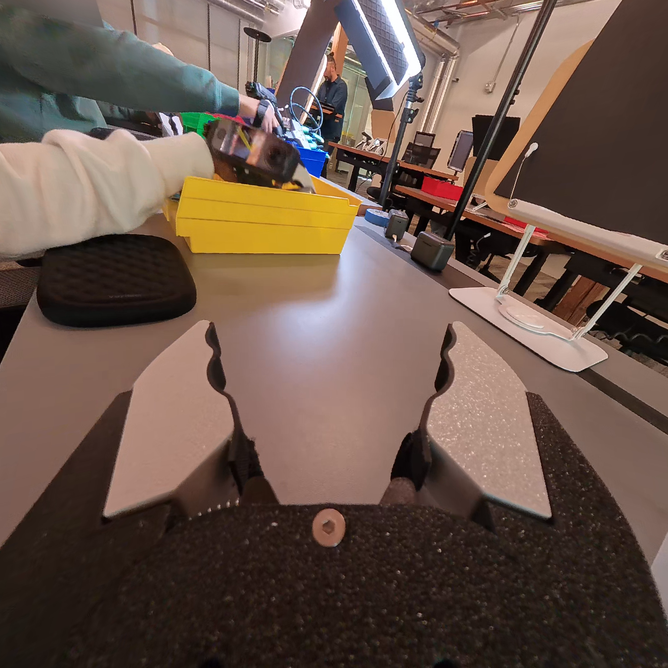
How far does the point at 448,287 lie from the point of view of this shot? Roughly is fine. approx. 0.54m
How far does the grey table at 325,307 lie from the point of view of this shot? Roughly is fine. approx. 0.37m
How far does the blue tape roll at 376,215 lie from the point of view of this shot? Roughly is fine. approx. 0.82m
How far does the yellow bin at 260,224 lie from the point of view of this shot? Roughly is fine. approx. 0.42m
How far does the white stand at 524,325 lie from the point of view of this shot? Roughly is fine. approx. 0.45m
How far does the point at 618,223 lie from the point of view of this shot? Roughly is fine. approx. 0.34m
